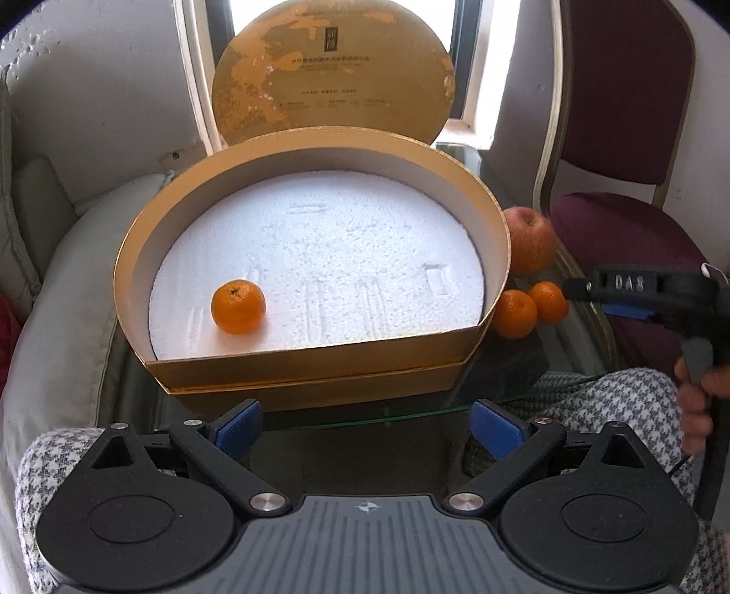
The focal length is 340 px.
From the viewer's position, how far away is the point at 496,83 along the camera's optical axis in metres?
0.463

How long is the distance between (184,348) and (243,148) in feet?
0.835

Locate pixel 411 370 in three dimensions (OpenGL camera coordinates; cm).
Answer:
(2.9, -3.5, -23.5)

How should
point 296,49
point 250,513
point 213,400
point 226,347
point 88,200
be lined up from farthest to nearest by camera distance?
point 88,200
point 296,49
point 226,347
point 213,400
point 250,513

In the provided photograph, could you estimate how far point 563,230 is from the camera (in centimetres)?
45.6

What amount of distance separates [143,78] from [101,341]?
0.421 m

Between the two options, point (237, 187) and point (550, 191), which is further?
point (550, 191)

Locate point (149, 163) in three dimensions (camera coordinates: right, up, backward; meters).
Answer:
(-0.396, 0.280, -0.471)

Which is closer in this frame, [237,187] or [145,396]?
[145,396]

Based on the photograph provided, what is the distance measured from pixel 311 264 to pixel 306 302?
47mm

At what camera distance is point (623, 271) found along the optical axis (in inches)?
6.17

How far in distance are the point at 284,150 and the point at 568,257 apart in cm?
41.8

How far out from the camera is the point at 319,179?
1.336 ft

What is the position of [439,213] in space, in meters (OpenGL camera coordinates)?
(0.081, 0.122, -0.372)

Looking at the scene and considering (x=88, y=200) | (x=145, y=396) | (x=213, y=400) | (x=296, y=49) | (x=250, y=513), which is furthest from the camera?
(x=88, y=200)

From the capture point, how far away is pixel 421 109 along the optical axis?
0.404 metres

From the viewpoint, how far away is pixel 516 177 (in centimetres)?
53.2

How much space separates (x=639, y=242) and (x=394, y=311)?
413 millimetres

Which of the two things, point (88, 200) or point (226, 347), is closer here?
point (226, 347)

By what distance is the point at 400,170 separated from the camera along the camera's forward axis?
394 millimetres

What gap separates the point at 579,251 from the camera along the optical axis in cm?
42.5

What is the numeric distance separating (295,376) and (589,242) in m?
0.443

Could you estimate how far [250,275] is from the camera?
12.43 inches
